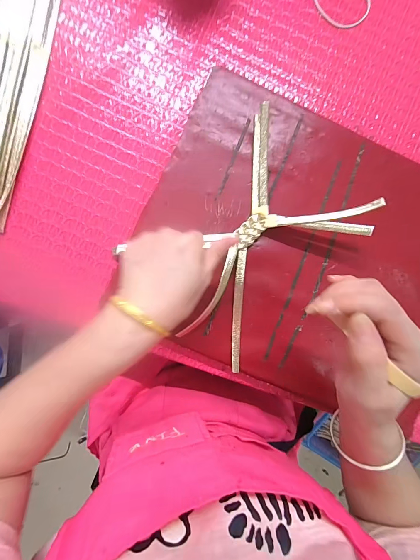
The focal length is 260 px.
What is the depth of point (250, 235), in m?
0.24
